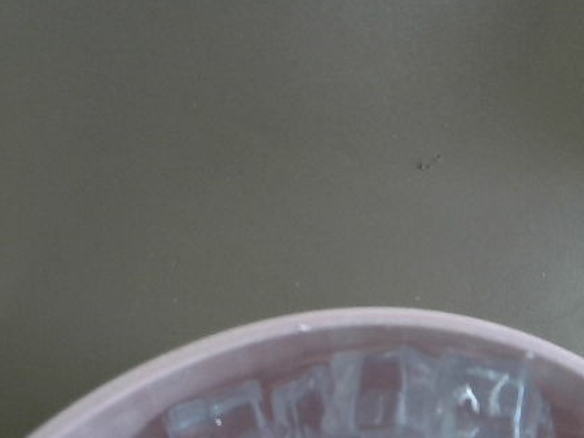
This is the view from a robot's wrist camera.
Depth to point (245,26), please. Answer: The depth is 0.230m.
What's the spatial distance between point (539,286) and point (439,106)? Answer: I'd say 0.076m.
the depth at point (419,323)? Answer: Point (419,323) sits about 0.211m away.
Estimate the distance from the camera to point (253,323). Answer: It's about 0.217m away.
Give the depth of point (539,286) relative to the camera. Answer: About 0.228m from the camera.
